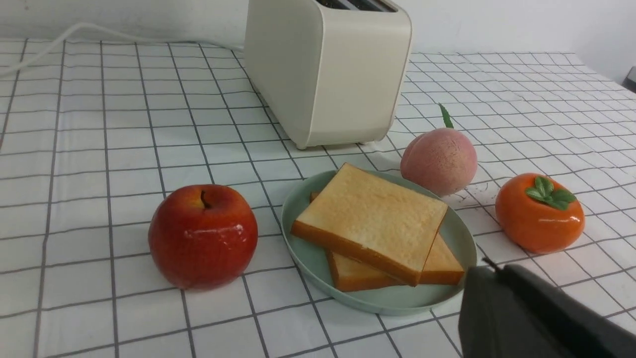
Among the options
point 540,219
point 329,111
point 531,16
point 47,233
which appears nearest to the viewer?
point 47,233

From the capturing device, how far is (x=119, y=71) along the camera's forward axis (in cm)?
60.2

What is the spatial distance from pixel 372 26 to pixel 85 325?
0.36 metres

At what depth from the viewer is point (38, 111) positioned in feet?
1.62

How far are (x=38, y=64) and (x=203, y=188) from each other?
1.302ft

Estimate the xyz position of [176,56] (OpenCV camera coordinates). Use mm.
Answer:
(-217, -193, 676)

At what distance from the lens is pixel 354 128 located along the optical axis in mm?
511

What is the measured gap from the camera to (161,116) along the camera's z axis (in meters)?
0.53

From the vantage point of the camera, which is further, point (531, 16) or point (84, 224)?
point (531, 16)

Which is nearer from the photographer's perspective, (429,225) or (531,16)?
(429,225)

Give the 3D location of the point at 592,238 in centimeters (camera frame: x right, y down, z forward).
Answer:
(31.0, 6.2, 51.5)

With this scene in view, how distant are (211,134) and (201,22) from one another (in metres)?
0.30

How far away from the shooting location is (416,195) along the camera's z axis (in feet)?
1.45

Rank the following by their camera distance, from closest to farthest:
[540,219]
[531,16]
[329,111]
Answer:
1. [540,219]
2. [329,111]
3. [531,16]

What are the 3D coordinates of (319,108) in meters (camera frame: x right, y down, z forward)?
(-0.001, -0.081, 0.474)

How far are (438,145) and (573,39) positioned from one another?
0.80 meters

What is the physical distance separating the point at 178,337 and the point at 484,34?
88.8cm

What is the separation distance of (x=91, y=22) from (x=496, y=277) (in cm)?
74.0

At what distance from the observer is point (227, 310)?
0.34 m

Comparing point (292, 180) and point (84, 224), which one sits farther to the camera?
point (292, 180)

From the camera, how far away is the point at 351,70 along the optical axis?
46.6 cm

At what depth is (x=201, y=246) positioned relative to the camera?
30.7 cm

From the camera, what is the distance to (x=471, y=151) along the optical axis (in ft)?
1.57
